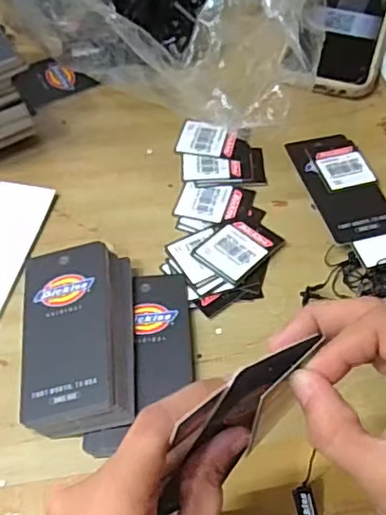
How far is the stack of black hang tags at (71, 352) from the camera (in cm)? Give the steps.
Edge pixels: (78, 245), (77, 437)
Real size ≈ 11.0 cm
Size in the image = √((78 - 77)² + (437 - 245)²) = 192 px
Focal length ≈ 580 px
Depth = focal length × real size / size in the image = 580 × 11.0 / 192 = 33.2 cm
